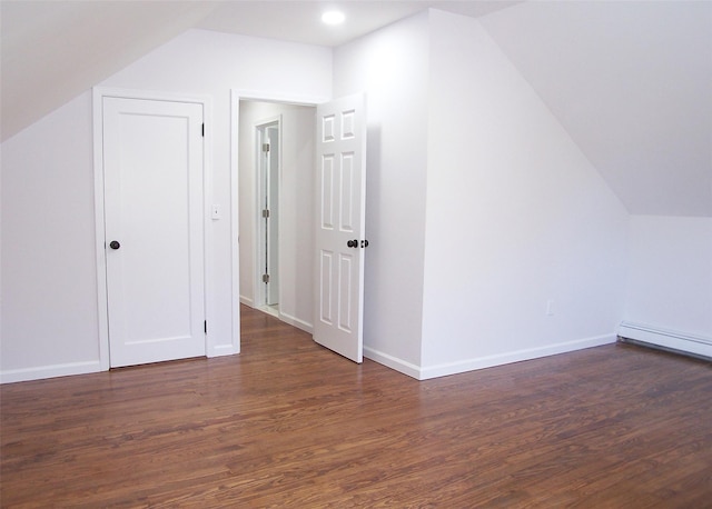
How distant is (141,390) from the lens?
3598 mm

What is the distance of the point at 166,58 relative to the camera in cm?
405

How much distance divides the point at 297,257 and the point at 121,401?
2383 millimetres

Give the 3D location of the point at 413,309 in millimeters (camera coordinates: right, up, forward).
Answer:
(411, -395, 3918)

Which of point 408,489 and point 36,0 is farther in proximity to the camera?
point 408,489

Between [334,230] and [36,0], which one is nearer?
[36,0]

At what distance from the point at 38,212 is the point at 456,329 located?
3.01 meters

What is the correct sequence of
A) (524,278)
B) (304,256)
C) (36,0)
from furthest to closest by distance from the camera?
(304,256) → (524,278) → (36,0)

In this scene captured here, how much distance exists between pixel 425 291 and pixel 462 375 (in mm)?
706

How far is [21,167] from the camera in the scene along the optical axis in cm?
361

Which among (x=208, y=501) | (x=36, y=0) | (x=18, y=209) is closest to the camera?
(x=36, y=0)

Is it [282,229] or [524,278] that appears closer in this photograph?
[524,278]

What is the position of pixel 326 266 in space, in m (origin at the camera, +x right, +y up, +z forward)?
(-0.25, -0.10, 4.60)

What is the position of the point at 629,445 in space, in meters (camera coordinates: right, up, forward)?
(1.45, -1.01, 2.91)

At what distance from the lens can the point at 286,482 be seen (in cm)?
247

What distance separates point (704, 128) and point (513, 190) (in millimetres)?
1321

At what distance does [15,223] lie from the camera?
362 centimetres

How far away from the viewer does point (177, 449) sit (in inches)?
109

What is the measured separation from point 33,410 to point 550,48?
405cm

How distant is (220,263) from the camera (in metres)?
4.37

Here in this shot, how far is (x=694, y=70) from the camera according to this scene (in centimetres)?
338

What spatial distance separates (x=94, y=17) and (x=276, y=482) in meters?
2.11

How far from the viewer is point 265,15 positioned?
3838 mm
